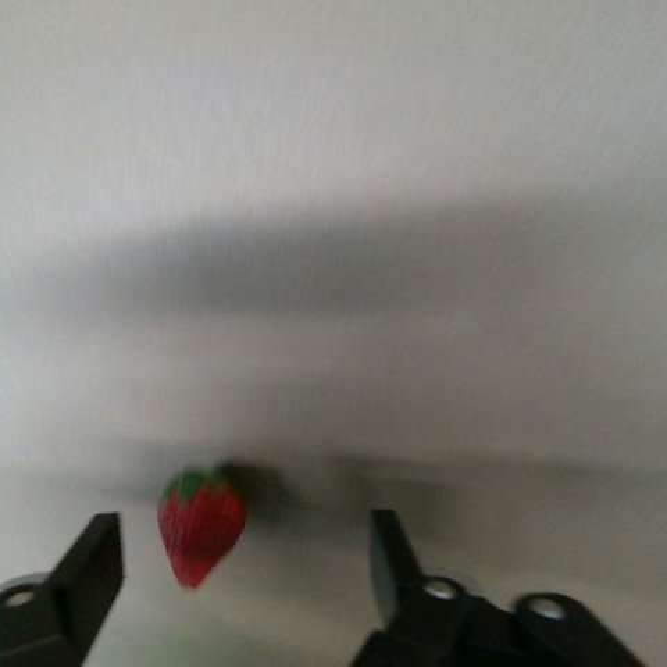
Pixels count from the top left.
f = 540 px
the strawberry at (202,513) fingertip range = 1.1 in
